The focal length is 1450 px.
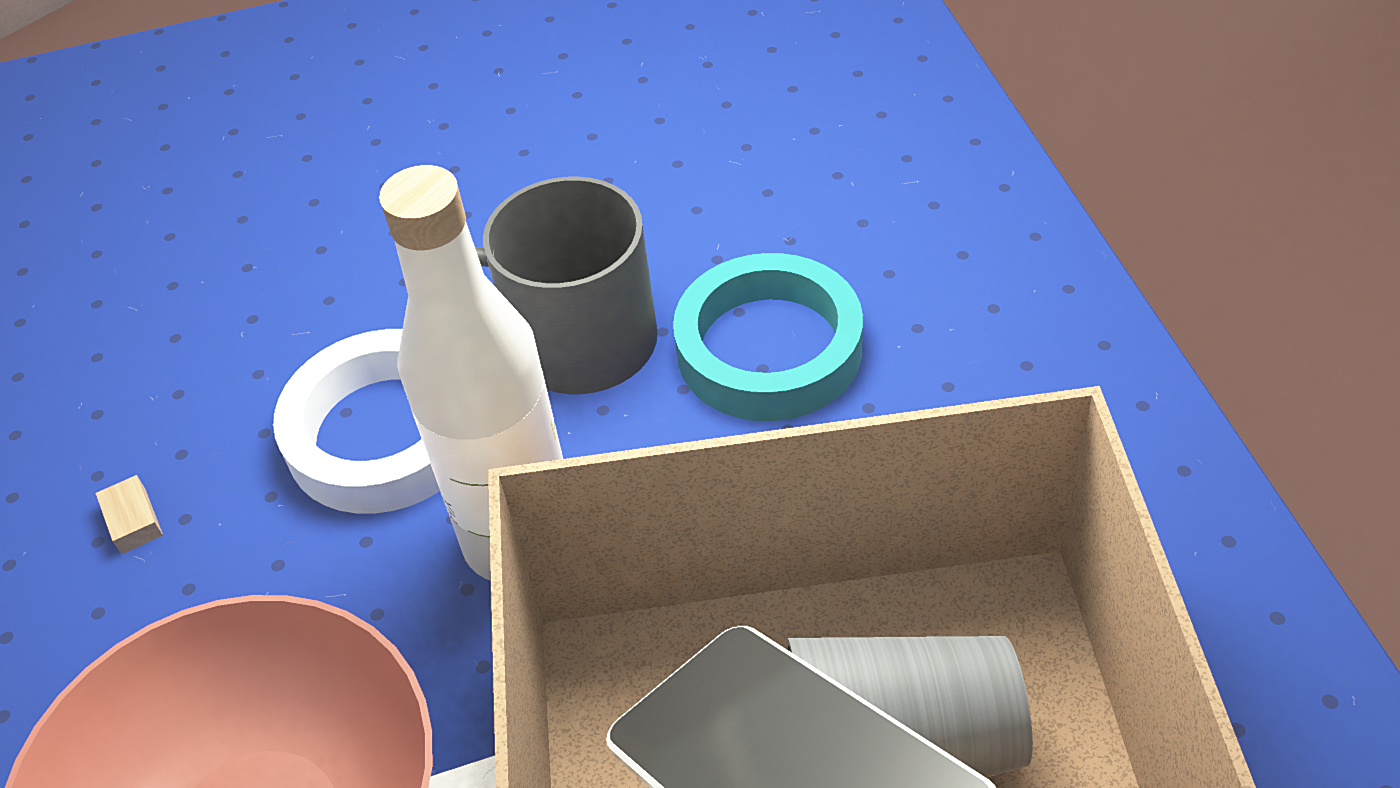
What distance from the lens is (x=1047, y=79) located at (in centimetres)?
238.5

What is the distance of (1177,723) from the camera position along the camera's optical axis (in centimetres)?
55.6

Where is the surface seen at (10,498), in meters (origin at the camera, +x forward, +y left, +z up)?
(0.773, 0.367, -0.056)

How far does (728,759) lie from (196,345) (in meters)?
0.45

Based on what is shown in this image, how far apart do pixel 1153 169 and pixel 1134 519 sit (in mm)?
1777

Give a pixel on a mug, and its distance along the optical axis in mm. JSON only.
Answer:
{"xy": [570, 246], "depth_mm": 816}

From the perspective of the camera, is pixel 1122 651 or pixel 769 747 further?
pixel 1122 651

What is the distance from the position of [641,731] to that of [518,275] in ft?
1.03

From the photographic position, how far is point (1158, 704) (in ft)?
1.89

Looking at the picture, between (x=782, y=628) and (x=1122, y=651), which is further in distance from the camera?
(x=782, y=628)

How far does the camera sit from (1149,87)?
235.2 cm

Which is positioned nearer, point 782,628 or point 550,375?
point 782,628

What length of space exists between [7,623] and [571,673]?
0.946 feet

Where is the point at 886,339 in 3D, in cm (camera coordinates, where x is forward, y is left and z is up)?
(79.9, -10.3, 3.0)

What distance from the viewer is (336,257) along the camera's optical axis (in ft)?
2.87

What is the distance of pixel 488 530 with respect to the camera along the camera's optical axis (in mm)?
679

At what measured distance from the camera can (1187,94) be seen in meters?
2.33

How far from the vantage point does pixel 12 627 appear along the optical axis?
719mm
